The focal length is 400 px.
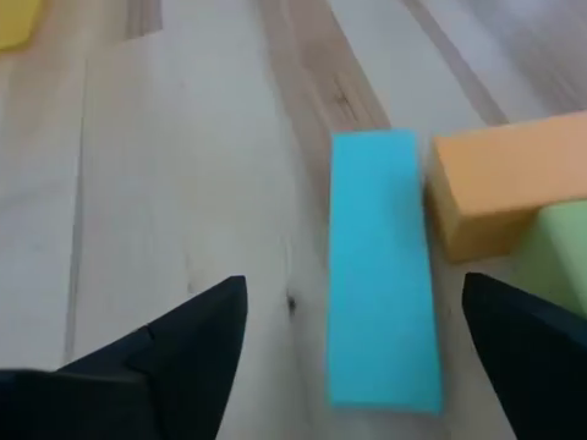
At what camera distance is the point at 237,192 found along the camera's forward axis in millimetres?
156

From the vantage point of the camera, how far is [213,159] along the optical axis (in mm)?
167

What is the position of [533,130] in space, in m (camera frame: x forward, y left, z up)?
(0.111, -0.070, 0.026)

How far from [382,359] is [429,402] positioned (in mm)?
15

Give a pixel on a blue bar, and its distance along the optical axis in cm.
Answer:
(378, 269), 11.3 cm

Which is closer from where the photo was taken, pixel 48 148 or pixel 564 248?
pixel 564 248

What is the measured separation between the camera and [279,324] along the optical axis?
12.6 cm

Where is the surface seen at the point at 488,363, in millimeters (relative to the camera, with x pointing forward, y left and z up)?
(90, -46, -34)

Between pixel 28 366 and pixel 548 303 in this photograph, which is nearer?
pixel 548 303

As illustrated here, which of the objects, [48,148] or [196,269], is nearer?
[196,269]

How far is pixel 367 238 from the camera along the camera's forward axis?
11.9 centimetres

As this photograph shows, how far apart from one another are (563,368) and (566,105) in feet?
0.41

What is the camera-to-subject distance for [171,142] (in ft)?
0.58

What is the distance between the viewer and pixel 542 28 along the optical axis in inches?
6.84

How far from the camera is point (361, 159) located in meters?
0.14

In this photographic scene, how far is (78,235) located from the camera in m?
0.16

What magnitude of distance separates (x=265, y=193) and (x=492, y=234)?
0.08m

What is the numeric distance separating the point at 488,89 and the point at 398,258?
0.313 feet
